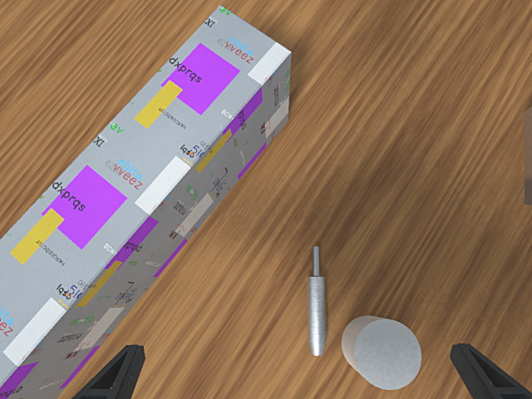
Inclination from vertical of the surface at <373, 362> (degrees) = 90
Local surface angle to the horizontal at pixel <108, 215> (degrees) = 0
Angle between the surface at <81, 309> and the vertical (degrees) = 0
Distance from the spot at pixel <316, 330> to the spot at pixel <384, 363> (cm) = 4.2
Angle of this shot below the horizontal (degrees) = 76
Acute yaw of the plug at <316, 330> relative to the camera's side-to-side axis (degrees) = 89
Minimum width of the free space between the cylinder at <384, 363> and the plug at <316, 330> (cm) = 0.9
